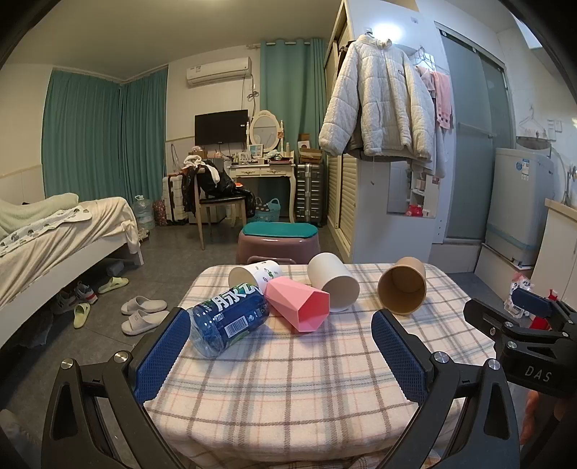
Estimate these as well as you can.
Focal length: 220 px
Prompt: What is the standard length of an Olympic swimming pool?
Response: 50 metres

Prompt: When you look at this picture and think about how far things are from the camera, which would you say is nearer, point [127, 173] or the pink cup located at [300, 304]?
Response: the pink cup located at [300, 304]

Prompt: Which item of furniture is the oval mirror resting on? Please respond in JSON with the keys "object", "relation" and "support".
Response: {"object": "oval mirror", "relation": "on", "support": "dressing table"}

Prompt: How far off is the printed cup located at [257, 275] from whoever took this picture? A rough figure will do.
Response: 0.4 meters

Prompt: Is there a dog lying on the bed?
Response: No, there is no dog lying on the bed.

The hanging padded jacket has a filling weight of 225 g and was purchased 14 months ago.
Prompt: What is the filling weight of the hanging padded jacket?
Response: The filling weight of the hanging padded jacket is 225 g.

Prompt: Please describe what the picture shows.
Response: The picture shows a lived-in room with a bed, curtains, a desk and a hanging jacket, viewed from behind a pair of gripper fingers facing a cloth-covered table with several cups lying on their sides.

